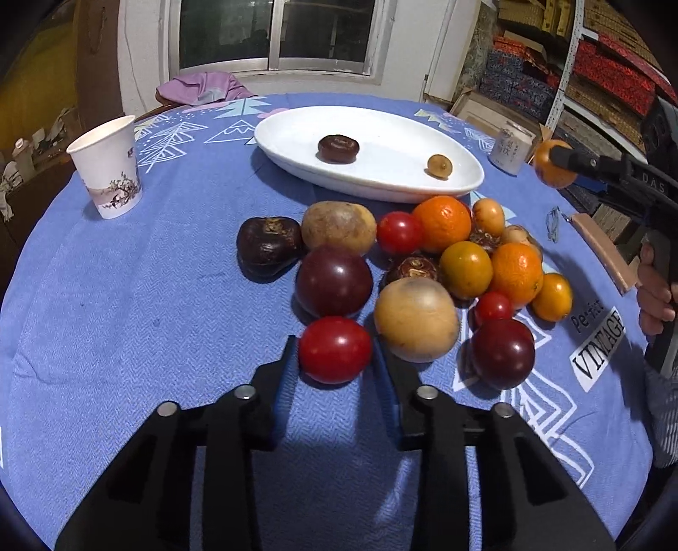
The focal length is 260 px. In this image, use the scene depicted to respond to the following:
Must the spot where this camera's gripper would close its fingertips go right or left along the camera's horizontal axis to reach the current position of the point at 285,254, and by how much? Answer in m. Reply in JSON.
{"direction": "left", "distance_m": 0.029}

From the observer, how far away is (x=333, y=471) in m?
0.092

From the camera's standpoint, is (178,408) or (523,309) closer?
(178,408)

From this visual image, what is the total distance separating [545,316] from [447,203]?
0.390 ft

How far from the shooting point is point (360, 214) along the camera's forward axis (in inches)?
5.80

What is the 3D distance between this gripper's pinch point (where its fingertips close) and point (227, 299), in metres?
0.067

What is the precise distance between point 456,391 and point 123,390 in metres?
0.180

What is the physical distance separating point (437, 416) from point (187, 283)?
5.93 inches

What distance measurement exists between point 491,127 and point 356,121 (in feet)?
4.062

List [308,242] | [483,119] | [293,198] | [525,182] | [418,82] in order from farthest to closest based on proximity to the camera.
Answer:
[418,82] → [483,119] → [525,182] → [293,198] → [308,242]

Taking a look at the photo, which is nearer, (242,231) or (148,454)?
(148,454)

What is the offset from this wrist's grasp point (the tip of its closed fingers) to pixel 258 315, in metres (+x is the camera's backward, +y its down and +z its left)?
(-0.008, -0.015, 0.042)

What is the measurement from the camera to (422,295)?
11.2 cm

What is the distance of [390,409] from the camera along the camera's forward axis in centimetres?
7.6

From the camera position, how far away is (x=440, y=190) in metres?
0.179

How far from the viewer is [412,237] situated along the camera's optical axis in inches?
6.19

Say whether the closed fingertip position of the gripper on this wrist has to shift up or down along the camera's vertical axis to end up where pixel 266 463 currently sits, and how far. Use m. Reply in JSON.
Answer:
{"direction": "down", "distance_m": 0.045}

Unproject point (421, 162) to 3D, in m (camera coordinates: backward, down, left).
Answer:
(-0.285, -0.143, -0.106)

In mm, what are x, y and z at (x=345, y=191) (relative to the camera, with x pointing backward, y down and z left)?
(-195, -68, -9)

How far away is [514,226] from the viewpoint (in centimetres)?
18.5

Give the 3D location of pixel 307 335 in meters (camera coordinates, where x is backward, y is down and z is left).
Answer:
(-0.111, 0.024, 0.012)

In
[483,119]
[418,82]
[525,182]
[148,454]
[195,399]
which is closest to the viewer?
[148,454]

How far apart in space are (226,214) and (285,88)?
50.56 inches

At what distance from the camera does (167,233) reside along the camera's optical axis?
0.556ft

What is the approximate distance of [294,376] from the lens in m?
0.103

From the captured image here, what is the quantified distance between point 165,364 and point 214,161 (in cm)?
22.8

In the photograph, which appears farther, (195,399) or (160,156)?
(160,156)
